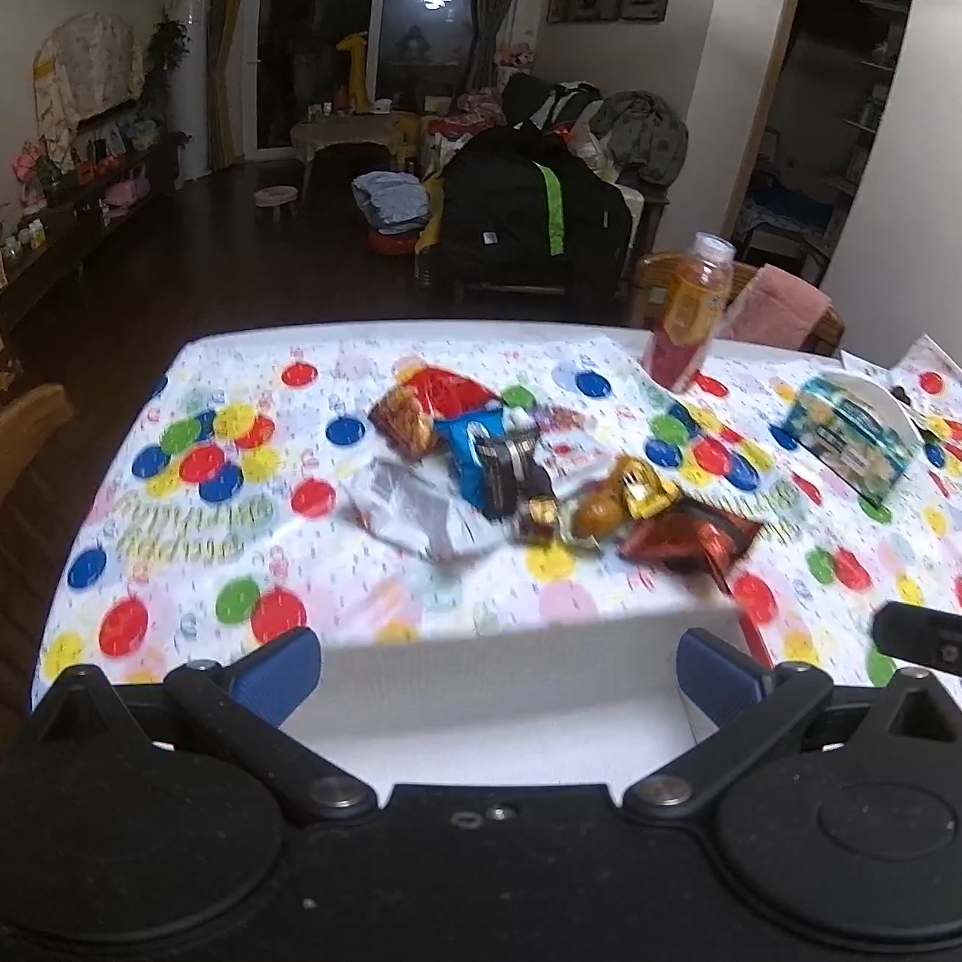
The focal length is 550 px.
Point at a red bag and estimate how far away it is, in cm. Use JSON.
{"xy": [432, 400], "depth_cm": 46.7}
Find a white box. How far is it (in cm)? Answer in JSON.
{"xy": [506, 689], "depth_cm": 30.5}
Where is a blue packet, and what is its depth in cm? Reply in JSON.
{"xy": [467, 434], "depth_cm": 46.3}
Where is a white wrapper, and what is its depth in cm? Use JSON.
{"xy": [410, 504], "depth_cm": 42.5}
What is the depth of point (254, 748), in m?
0.067
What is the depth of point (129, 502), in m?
0.409
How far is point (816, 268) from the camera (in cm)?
276.7
